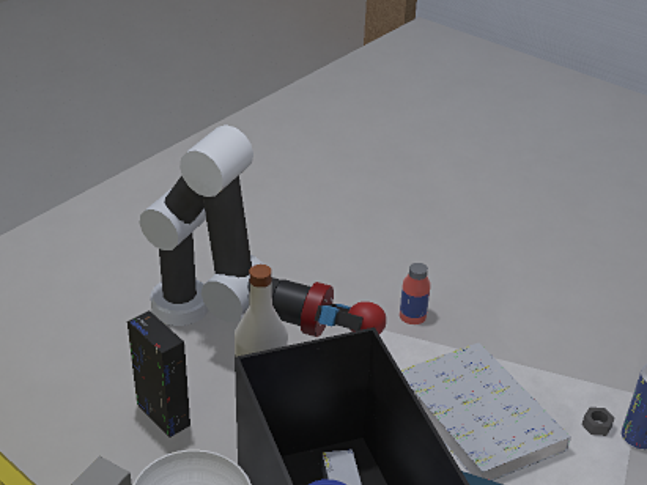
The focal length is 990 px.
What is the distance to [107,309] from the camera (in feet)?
5.637

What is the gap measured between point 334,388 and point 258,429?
0.191 meters

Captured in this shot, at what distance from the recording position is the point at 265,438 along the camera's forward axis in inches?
48.14

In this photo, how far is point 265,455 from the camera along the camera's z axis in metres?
1.242

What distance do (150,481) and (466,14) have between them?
164.6 centimetres

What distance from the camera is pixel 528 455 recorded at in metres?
1.459

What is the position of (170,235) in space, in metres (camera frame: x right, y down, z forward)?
(-0.243, -0.012, 1.572)

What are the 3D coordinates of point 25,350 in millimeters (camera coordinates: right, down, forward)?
(-500, 181, 1626)

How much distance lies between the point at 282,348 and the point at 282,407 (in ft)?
0.366

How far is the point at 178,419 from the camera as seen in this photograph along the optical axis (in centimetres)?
147.8

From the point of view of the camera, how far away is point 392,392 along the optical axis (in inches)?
52.61

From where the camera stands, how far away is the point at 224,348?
1649 mm

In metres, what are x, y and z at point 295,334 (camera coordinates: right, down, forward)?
(-0.048, 0.156, 1.684)

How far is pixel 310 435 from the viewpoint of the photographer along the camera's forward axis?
57.26 inches

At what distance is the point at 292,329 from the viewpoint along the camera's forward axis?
5.555 feet
